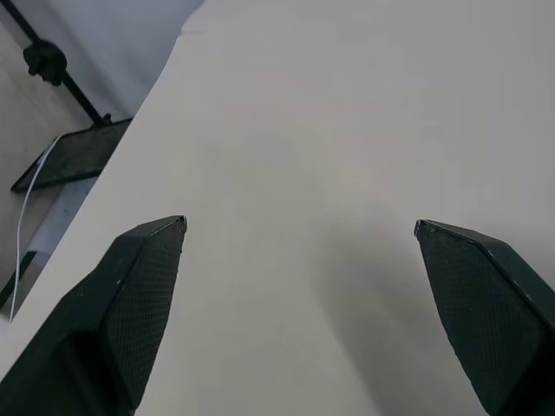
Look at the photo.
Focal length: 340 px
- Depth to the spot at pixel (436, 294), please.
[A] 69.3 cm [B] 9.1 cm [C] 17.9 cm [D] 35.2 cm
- [B]
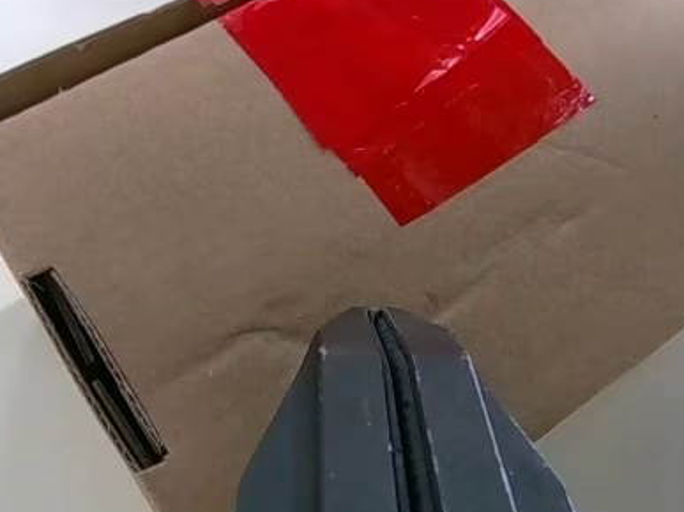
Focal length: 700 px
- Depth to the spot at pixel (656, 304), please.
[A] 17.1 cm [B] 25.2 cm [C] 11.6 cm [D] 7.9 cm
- [C]
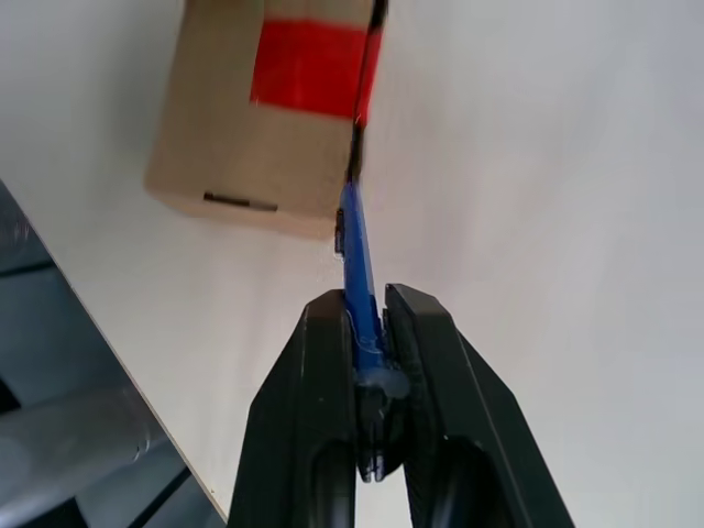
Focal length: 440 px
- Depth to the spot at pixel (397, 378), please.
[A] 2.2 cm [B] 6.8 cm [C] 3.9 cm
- [B]
